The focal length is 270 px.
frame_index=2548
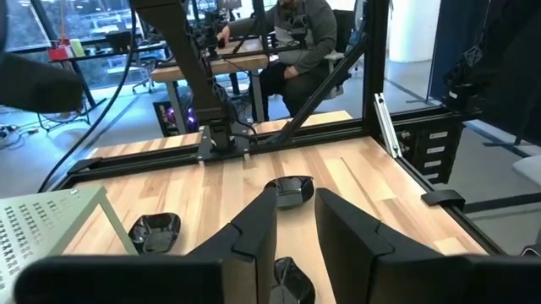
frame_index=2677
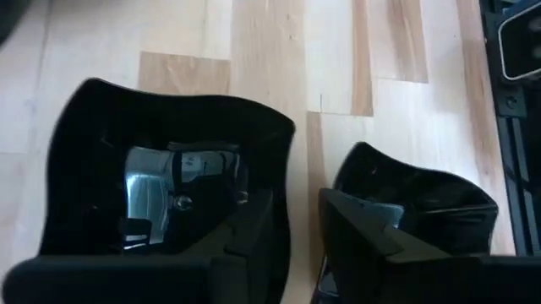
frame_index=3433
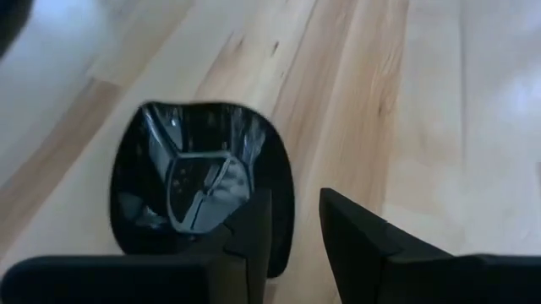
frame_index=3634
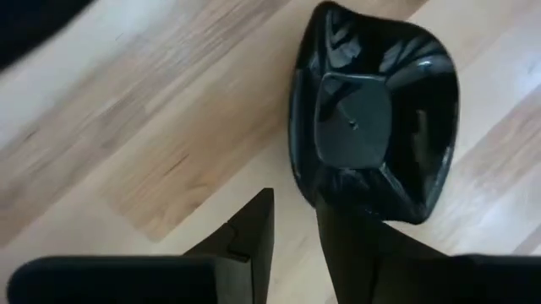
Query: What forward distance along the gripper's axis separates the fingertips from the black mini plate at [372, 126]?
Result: 1.7 centimeters
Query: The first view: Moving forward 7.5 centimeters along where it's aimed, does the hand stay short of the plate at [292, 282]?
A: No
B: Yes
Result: B: Yes
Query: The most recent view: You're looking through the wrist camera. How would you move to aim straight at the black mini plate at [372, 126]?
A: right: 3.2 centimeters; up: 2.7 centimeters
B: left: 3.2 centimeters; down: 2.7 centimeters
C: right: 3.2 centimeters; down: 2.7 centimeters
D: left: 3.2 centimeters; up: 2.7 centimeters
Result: A: right: 3.2 centimeters; up: 2.7 centimeters
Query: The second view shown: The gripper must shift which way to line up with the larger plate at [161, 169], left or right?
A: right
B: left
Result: B: left
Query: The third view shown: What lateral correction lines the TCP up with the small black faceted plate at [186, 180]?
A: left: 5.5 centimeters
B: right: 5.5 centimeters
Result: A: left: 5.5 centimeters
